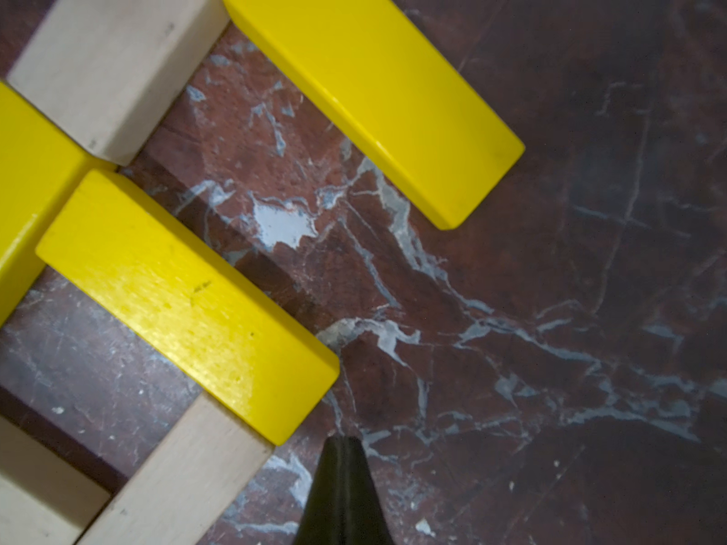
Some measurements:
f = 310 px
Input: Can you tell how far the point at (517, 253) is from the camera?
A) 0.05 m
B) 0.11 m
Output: B
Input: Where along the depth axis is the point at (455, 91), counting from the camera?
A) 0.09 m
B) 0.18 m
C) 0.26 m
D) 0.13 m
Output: A
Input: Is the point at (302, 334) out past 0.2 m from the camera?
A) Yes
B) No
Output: B
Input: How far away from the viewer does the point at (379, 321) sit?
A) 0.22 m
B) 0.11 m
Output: B
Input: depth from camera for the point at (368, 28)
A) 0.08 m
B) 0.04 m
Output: A
